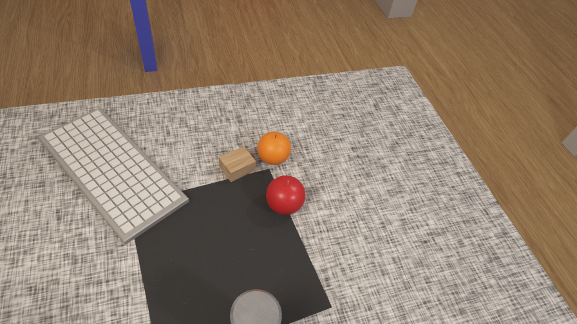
Q1. How much distance separates the camera from the block @ (237, 163)?
A1. About 78.2cm.

Q2. Not the pixel distance, the real one: how far is the block @ (237, 163) from the keyboard @ (113, 173)?
A2. About 22.5cm.

Q3. Distance between the surface at (317, 27) and the surface at (170, 157) please
A3. About 160.0cm.

Q4. What's the range from the camera to the surface at (132, 182)?
A4. About 74.9cm.

Q5. If you measured from the camera, would the surface at (226, 129) or the surface at (239, 286) be closer?
A5. The surface at (239, 286).

Q6. distance camera the keyboard @ (113, 173)
A6. About 75.6cm.

Q7. distance from camera to the surface at (116, 145)?
A7. About 79.7cm.

